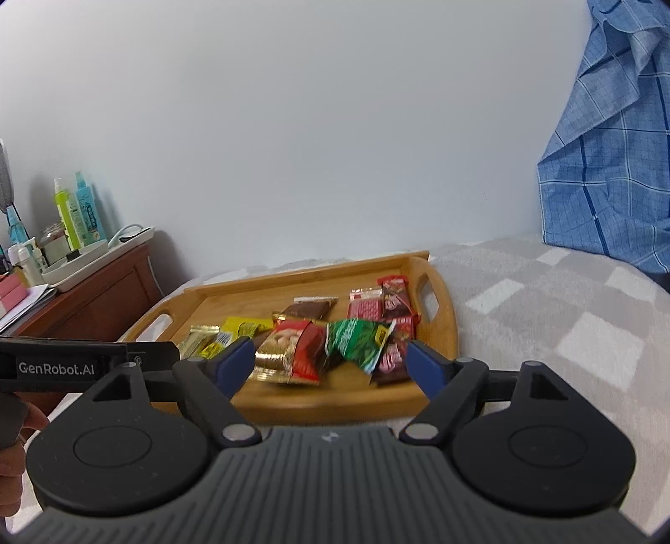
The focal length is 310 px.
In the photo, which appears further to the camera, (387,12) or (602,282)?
(387,12)

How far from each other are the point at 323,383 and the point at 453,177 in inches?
17.12

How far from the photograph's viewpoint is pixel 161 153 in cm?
57.2

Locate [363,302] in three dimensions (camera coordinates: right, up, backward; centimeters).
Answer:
(3.0, -3.3, -33.7)

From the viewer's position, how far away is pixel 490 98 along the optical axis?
439 mm

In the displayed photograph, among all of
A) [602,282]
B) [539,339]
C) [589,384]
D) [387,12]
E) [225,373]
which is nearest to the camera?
[225,373]

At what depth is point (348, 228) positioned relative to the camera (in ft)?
1.92

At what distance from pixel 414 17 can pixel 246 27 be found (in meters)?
0.31

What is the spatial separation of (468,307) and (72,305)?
580 millimetres

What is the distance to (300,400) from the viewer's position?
206 mm

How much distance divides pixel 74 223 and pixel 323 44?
2.134 ft

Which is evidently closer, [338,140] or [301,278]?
[301,278]

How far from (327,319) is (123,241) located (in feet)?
1.79

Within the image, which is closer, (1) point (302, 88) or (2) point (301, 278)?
(2) point (301, 278)

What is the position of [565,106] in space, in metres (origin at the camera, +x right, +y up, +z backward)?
(0.433, 0.305, -0.406)

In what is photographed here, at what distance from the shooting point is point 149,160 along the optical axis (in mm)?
582

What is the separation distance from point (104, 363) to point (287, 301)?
0.947ft

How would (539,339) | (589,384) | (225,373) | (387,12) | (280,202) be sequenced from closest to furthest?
(225,373) < (589,384) < (539,339) < (387,12) < (280,202)

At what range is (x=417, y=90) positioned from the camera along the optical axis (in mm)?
458

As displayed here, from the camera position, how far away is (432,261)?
0.46 metres

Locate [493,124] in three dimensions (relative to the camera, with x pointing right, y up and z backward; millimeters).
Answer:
(281, 258, -459)

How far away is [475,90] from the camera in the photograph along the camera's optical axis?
0.44 meters

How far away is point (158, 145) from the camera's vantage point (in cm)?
56.4
